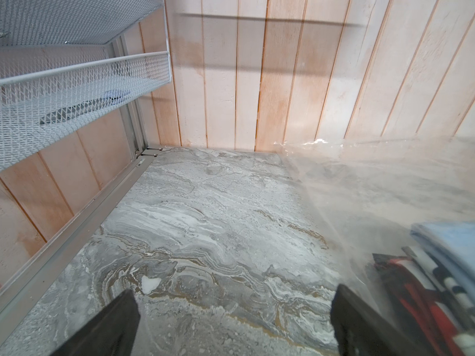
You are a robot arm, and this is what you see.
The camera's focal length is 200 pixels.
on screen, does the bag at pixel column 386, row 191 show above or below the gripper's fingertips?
The bag at pixel column 386, row 191 appears above the gripper's fingertips in the camera image.
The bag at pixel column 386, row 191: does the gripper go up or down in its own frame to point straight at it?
It's down.
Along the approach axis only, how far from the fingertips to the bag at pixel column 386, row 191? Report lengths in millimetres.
236 millimetres more.
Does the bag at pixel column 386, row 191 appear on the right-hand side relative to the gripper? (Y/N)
Y
